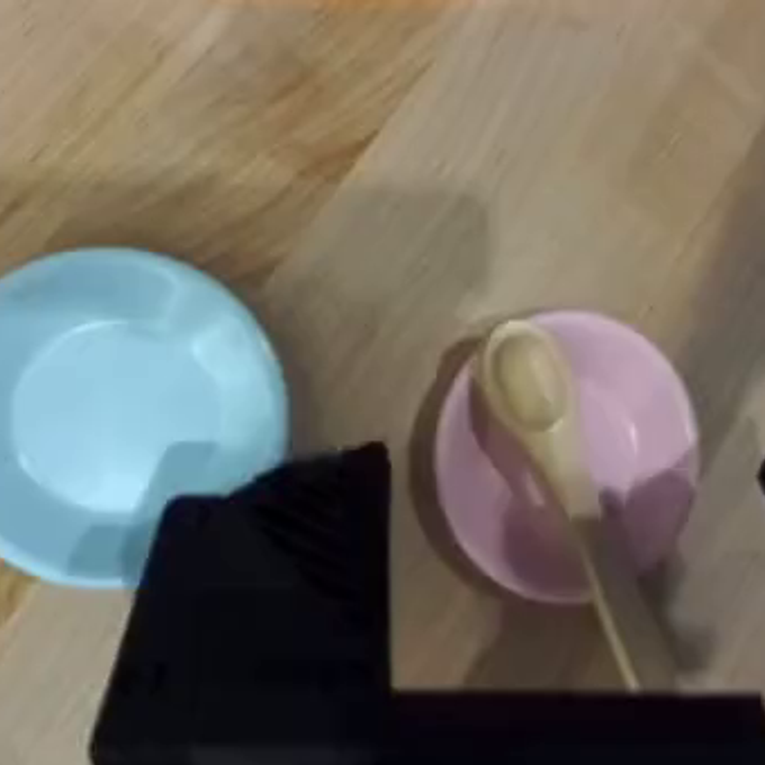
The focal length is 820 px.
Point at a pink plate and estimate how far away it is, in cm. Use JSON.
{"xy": [637, 419], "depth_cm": 22.9}
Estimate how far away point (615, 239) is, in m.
0.238
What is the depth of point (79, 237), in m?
0.196
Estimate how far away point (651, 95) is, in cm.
24.2
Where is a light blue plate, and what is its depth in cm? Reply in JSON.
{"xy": [109, 390], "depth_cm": 19.3}
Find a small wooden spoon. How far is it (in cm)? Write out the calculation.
Position in the image: (523, 372)
Endpoints: (497, 326), (674, 680)
Apparent span = √((674 − 497)² + (680 − 326)²) = 396 px
Real span ≈ 11.2 cm
Depth = focal length × real span / apparent span = 820 × 11.2 / 396 = 23.2 cm
